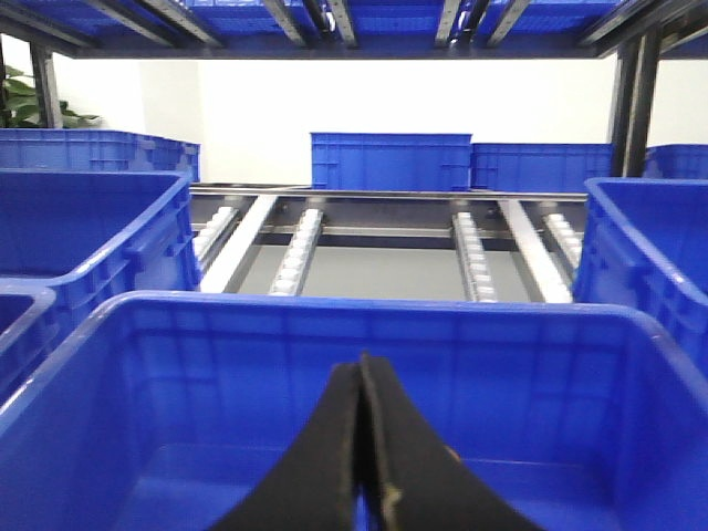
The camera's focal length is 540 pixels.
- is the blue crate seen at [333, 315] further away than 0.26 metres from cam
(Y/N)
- Y
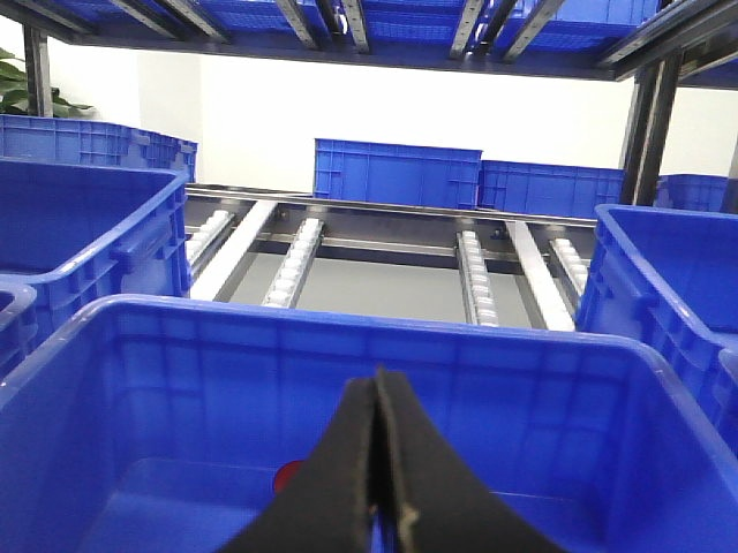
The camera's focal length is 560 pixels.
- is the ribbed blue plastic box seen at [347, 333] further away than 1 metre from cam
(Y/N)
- N
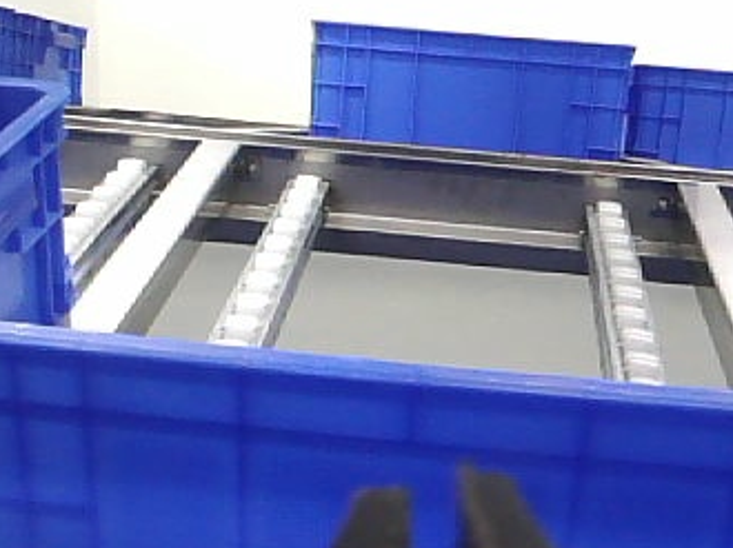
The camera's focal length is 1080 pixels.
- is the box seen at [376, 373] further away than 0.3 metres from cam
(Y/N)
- Y
